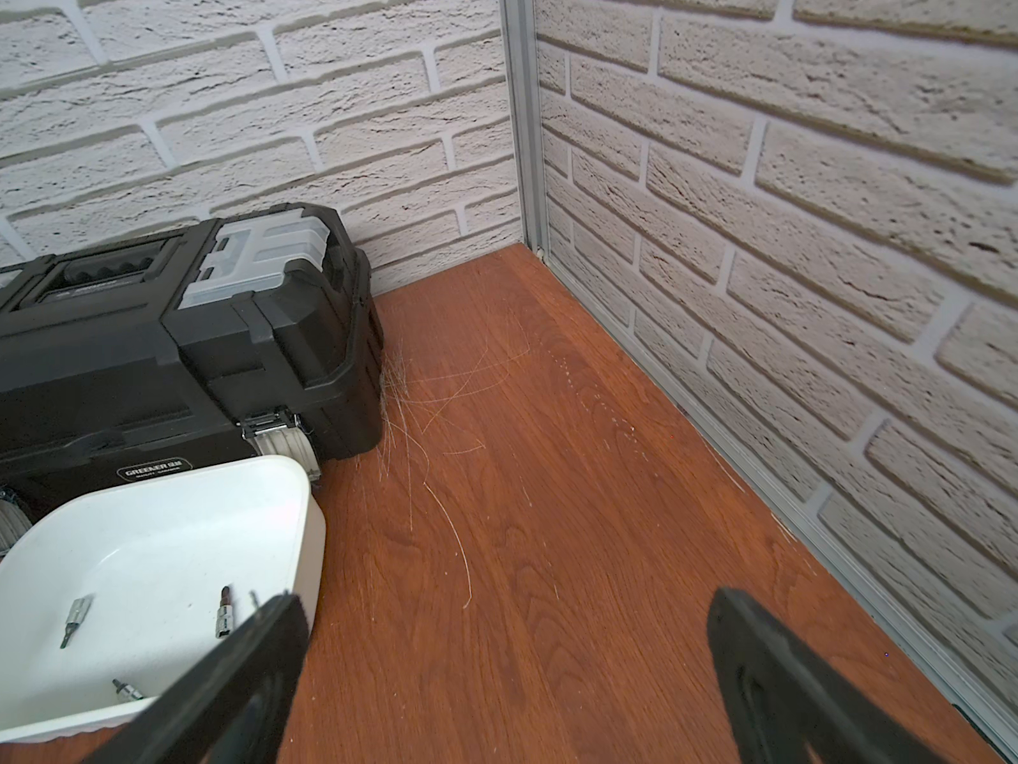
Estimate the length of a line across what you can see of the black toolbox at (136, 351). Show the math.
True size ~ 21.9 cm
Opposite edges: (113, 243), (164, 474)
Apparent size = sqrt((164 - 113)**2 + (474 - 243)**2) = 237 px
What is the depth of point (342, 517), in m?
0.394
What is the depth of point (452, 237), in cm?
65.1
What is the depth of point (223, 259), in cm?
36.7
